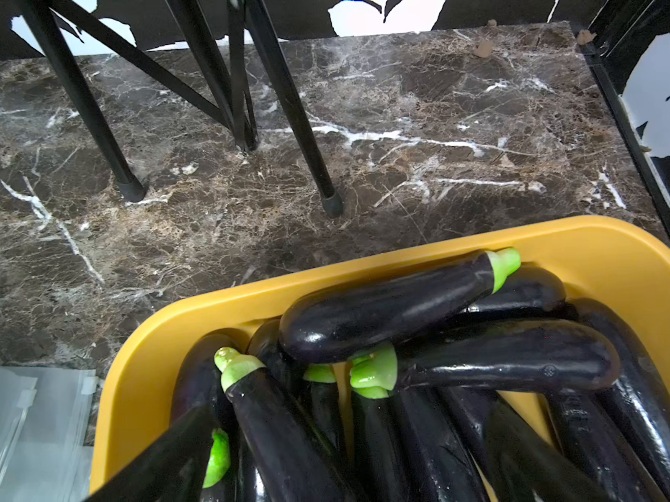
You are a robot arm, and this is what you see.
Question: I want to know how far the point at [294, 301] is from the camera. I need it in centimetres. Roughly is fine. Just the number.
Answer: 19

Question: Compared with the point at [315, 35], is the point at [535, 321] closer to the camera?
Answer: Yep.

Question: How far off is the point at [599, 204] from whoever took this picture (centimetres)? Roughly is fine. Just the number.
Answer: 26

